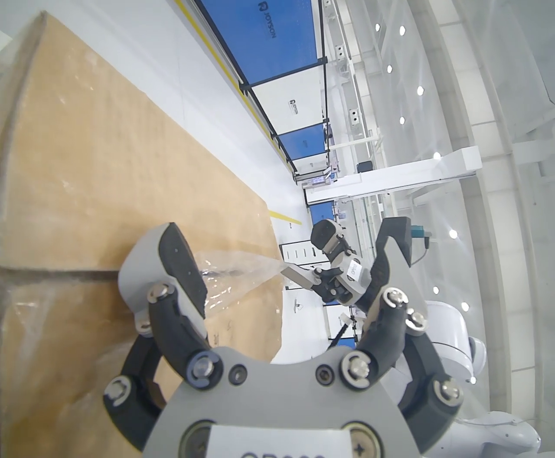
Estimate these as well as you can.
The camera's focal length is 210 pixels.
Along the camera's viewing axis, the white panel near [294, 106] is 10.2 feet out.
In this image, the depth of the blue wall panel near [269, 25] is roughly 6.3 feet.
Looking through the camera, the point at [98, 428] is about 0.2 feet away.
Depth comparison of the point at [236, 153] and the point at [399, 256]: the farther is the point at [236, 153].
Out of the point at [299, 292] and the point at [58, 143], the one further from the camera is the point at [299, 292].
